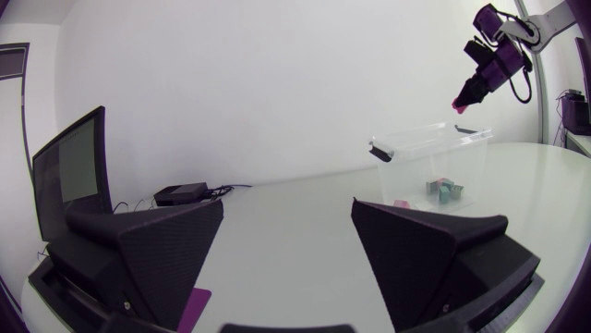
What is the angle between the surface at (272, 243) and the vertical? 90°.
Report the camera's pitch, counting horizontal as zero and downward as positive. 16°.
